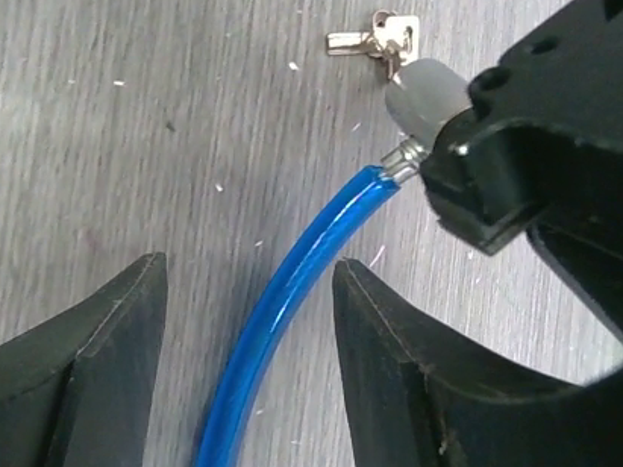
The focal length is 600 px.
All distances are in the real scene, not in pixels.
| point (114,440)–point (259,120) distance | 12.2 centimetres |
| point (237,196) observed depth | 19.2 centimetres |
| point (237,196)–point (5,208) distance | 7.0 centimetres |
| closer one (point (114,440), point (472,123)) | point (472,123) |
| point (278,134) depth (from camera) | 19.9 centimetres |
